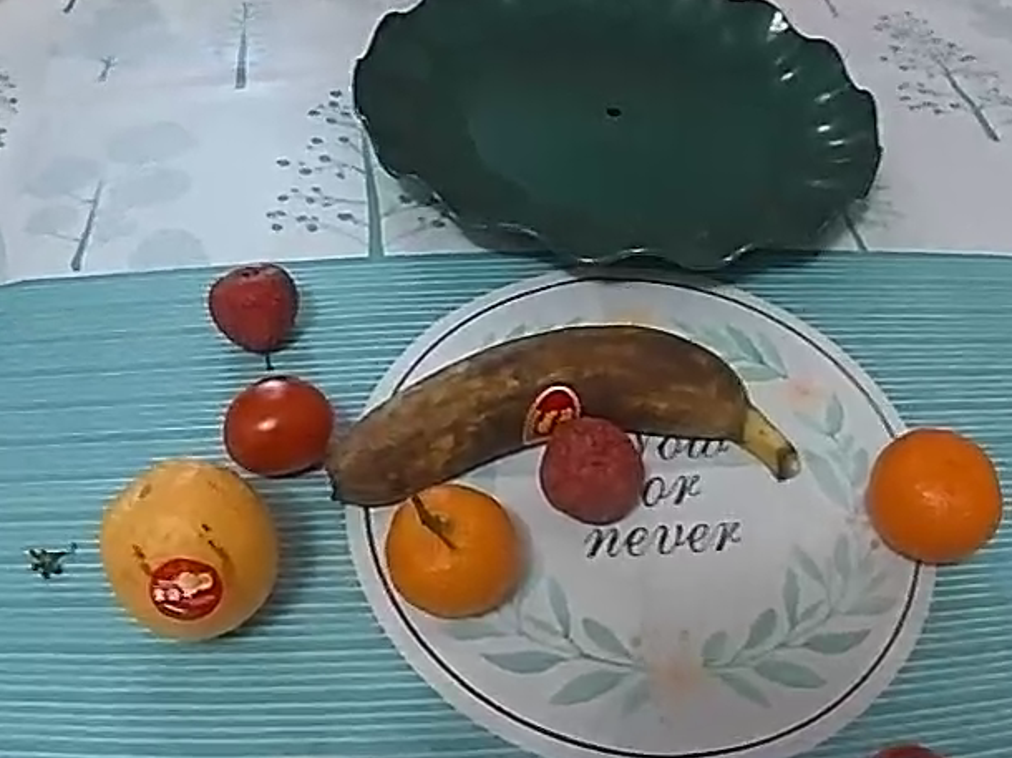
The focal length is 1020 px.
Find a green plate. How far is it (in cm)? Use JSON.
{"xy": [763, 184], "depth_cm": 42.4}
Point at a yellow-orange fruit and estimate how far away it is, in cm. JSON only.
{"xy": [188, 549], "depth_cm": 27.6}
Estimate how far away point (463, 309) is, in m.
0.392
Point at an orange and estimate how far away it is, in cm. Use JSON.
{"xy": [934, 495], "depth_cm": 29.9}
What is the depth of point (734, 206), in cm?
41.7
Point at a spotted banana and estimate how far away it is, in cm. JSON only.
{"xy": [566, 410], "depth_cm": 33.3}
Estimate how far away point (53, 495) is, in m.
0.348
